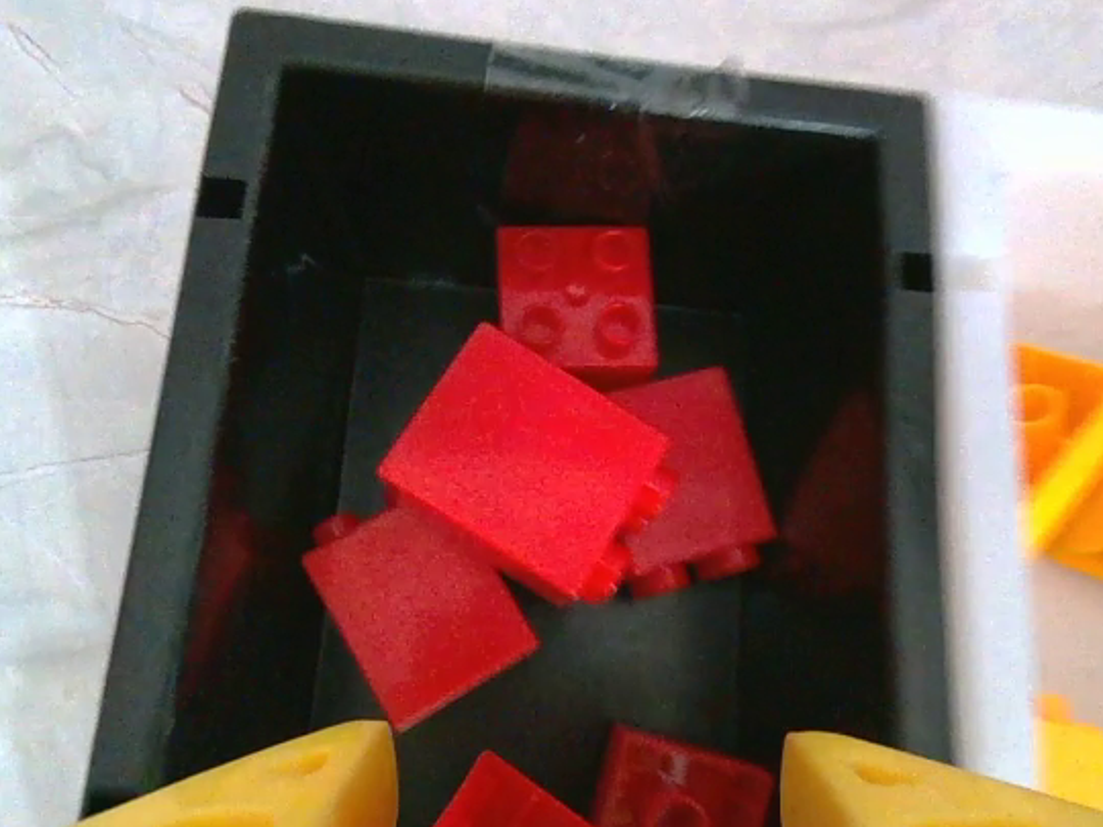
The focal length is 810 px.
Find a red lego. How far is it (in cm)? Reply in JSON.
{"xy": [515, 454], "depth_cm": 13.2}
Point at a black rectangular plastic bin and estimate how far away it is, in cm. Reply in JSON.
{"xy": [366, 168], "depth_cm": 15.4}
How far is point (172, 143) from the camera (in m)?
0.208
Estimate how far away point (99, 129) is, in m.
0.207
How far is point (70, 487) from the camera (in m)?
0.188
